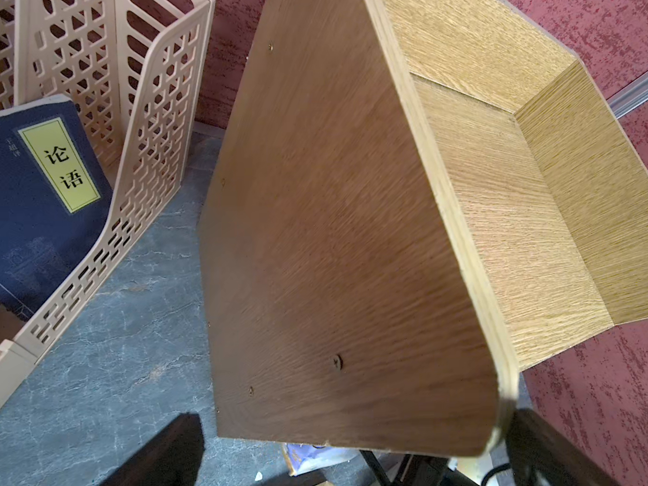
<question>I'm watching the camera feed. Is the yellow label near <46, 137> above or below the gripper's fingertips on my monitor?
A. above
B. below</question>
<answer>A. above</answer>
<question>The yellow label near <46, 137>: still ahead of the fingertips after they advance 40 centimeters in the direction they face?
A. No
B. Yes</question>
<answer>A. No</answer>
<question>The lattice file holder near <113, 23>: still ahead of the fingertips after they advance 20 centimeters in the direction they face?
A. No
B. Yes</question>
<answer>B. Yes</answer>
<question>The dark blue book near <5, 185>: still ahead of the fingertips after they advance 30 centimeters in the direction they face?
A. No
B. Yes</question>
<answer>A. No</answer>
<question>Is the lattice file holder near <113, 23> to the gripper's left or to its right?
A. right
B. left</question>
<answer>B. left</answer>
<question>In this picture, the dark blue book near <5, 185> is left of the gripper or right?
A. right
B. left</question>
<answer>B. left</answer>
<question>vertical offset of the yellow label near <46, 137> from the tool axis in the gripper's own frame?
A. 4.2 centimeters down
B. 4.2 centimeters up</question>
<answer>B. 4.2 centimeters up</answer>
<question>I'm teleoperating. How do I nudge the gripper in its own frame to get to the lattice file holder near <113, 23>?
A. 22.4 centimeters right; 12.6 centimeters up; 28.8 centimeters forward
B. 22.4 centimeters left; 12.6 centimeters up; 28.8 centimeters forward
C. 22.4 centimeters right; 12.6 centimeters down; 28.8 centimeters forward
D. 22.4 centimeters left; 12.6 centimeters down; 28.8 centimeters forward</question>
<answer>B. 22.4 centimeters left; 12.6 centimeters up; 28.8 centimeters forward</answer>
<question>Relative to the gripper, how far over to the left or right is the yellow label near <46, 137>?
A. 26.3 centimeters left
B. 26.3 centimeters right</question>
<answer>A. 26.3 centimeters left</answer>
